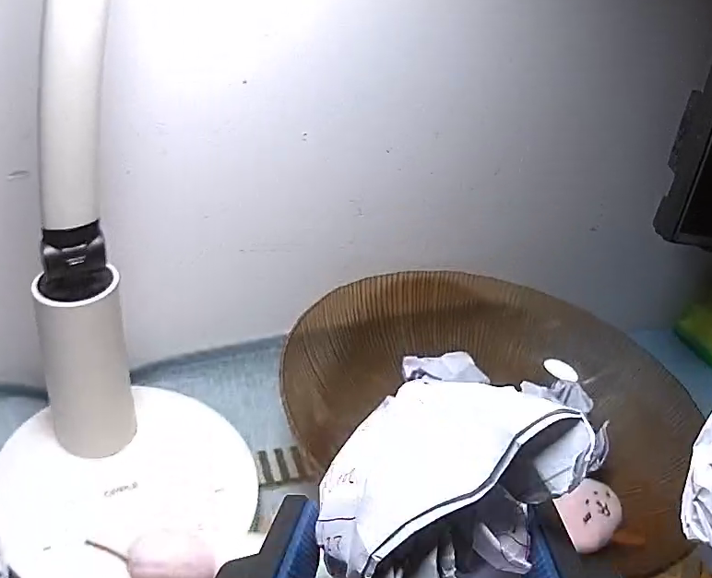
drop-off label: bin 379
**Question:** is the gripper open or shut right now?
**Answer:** open, with paper between the jaws

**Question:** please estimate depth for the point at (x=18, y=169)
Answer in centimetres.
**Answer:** 27.8

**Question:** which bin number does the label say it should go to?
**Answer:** the label says it should go to bin 379.

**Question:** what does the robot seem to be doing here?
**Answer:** it seems to be picking up crumpled paper at a brown ribbed bowl, either putting it in or taking it out.

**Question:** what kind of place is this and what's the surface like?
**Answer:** it looks like a tabletop with a light blue covering, up against a plain pale wall.

